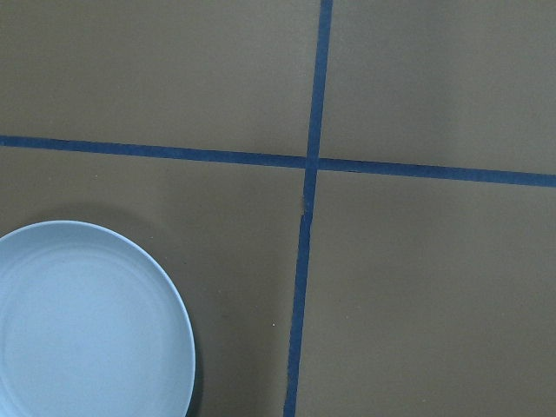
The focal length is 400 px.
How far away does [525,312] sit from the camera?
0.329 meters

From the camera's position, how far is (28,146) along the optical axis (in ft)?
1.228

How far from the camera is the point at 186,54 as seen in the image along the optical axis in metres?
0.361

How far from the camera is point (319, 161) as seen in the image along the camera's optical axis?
34.8 cm

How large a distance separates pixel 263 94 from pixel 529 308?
0.287 m

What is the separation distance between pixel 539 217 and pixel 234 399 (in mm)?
300

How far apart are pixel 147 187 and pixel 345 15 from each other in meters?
0.231

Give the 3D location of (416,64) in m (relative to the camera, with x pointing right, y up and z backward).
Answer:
(0.117, 0.121, -0.341)

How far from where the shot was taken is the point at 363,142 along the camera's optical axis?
1.129 ft

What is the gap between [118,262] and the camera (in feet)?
1.168

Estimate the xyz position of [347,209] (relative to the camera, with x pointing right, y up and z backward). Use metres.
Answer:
(0.058, -0.002, -0.345)

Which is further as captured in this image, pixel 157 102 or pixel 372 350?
pixel 157 102

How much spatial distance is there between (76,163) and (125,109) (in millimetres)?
67

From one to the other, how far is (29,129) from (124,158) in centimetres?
9.7

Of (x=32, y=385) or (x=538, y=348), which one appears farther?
(x=32, y=385)

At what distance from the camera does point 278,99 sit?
35.2 centimetres

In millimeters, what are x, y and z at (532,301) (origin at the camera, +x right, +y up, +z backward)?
(208, -77, -329)

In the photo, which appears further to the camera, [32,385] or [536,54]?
[32,385]

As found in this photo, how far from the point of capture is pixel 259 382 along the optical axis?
35.0 cm

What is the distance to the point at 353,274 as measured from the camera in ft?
1.126

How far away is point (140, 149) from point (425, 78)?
0.257 meters
